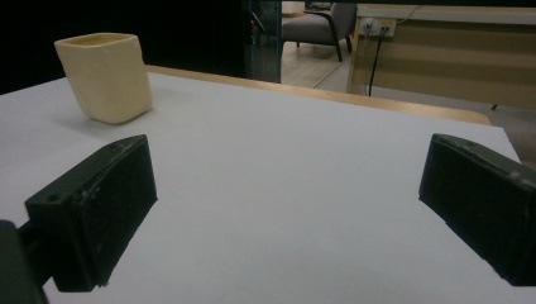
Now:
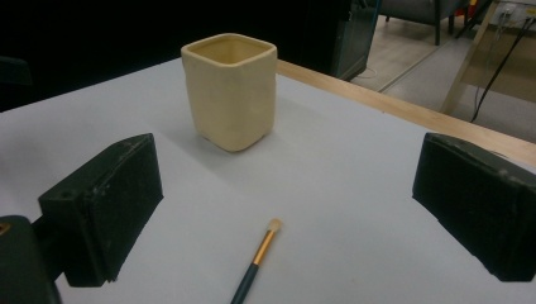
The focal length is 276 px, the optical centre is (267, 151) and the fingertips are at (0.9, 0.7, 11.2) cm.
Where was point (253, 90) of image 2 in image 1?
[120, 67]
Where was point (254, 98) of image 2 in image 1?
[121, 72]
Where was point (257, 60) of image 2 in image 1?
[118, 43]
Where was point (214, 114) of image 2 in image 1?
[91, 91]
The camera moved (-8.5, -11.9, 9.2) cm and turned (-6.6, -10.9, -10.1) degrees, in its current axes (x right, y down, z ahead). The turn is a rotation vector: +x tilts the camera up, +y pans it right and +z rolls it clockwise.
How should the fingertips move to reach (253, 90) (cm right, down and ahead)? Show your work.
Match in image 1: (120, 67)
Lens distortion: small
Corrected for the turn = (120, 67) rotated by (6.6, 10.9, 10.1) degrees = (195, 19)
Shift in y = 19 − 90 = -71 px
Pixels from centre = 19 − 151 = -132 px
Depth = (focal length × move down − pixels from centre × move ahead) ÷ shift = (276 × (-11.9) − (-132) × 9.2) ÷ (-71) = (-3284.4 − (-1214.4)) ÷ (-71) = -2070 ÷ (-71) = 29.2 cm
Right of the camera = (x − centre x) × depth ÷ focal length = (253 − 267) × 29.2 ÷ 276 = -1.5 cm
Down from the camera = (y − centre y) × depth ÷ focal length = (90 − 151) × 29.2 ÷ 276 = -6.5 cm
From the fingertips = (right, down, depth) − fingertips = (-1.5, -6.5, 29.2) − (0.9, 0.7, 11.2) = (-2.4, -7.2, 18.0) cm
Between the fingers? no
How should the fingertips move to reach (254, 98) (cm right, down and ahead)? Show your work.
Match in image 1: (121, 72)
Lens distortion: small
Corrected for the turn = (121, 72) rotated by (6.6, 10.9, 10.1) degrees = (196, 24)
Shift in y = 24 − 98 = -74 px
Pixels from centre = 24 − 151 = -127 px
Depth = (focal length × move down − pixels from centre × move ahead) ÷ shift = (276 × (-11.9) − (-127) × 9.2) ÷ (-74) = (-3284.4 − (-1168.4)) ÷ (-74) = -2116 ÷ (-74) = 28.6 cm
Right of the camera = (x − centre x) × depth ÷ focal length = (254 − 267) × 28.6 ÷ 276 = -1.3 cm
Down from the camera = (y − centre y) × depth ÷ focal length = (98 − 151) × 28.6 ÷ 276 = -5.5 cm
From the fingertips = (right, down, depth) − fingertips = (-1.3, -5.5, 28.6) − (0.9, 0.7, 11.2) = (-2.2, -6.2, 17.4) cm
Between the fingers? no
